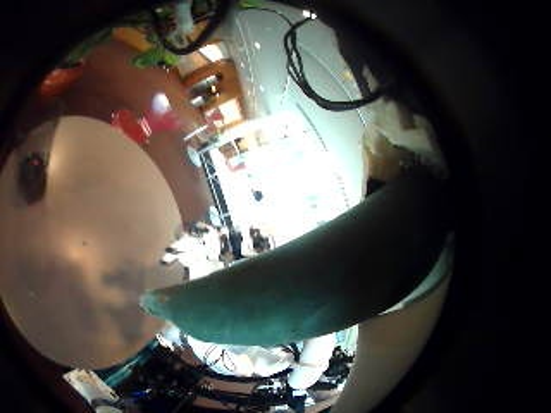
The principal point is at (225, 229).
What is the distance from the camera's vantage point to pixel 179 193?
80.11 inches

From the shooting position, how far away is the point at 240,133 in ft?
13.005

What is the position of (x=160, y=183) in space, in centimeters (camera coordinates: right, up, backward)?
(-33.3, 24.2, -61.4)

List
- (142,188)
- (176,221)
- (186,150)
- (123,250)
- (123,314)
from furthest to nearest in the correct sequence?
(186,150)
(176,221)
(142,188)
(123,250)
(123,314)

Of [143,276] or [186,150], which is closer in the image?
[143,276]

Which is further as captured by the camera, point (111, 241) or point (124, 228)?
point (124, 228)

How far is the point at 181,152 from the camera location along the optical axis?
2438mm

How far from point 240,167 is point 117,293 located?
291.5 centimetres

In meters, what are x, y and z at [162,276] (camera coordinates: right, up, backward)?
(-0.254, -0.194, -0.481)

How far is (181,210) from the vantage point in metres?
1.958

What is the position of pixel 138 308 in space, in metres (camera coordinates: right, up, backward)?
(-0.287, -0.268, -0.336)

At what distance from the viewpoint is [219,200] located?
329.1 centimetres

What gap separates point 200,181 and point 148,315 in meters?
2.946

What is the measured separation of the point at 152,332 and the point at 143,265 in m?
0.250

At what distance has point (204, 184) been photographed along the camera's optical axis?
9.953 feet

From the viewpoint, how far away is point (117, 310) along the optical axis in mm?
271

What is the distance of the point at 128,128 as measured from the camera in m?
0.794

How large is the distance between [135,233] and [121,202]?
0.128m

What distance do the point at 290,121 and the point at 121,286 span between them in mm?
4730

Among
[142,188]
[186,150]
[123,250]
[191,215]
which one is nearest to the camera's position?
[123,250]

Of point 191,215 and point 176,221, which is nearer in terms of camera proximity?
point 176,221

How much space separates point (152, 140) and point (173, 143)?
619mm

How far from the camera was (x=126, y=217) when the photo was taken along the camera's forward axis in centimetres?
39.8
